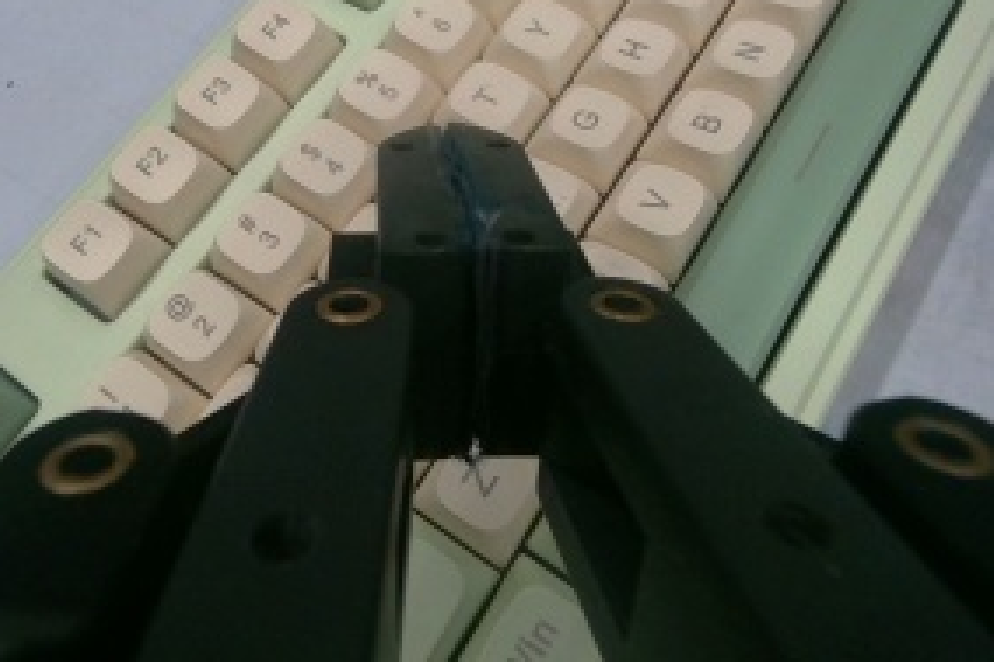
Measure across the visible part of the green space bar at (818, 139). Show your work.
True size ≈ 1.7 cm
Endpoints: (777, 117), (866, 166)
Apparent size = √((866 − 777)² + (166 − 117)²) = 102 px
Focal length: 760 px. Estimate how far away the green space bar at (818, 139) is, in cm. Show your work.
Distance from the camera = focal length × true size ÷ apparent size = 760 × 1.7 ÷ 102 = 12.7 cm
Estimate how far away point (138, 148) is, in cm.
14.7
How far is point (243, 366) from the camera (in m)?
0.132
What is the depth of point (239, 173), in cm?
15.3
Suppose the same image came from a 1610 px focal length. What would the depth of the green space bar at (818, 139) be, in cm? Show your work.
Distance from the camera = focal length × true size ÷ apparent size = 1610 × 1.7 ÷ 102 = 26.8 cm
